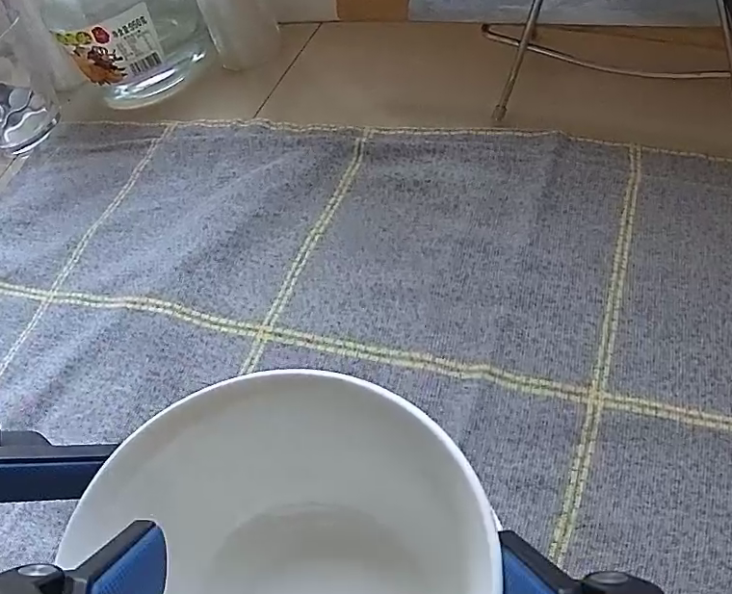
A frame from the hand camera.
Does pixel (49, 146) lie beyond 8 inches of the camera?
Yes
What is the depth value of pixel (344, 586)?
6.0 inches
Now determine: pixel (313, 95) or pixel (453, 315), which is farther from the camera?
Pixel (313, 95)
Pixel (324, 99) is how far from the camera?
17.8 inches
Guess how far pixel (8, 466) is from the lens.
6.3 inches
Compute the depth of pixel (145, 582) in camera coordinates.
4.7 inches
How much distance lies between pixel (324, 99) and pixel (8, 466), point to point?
13.5 inches
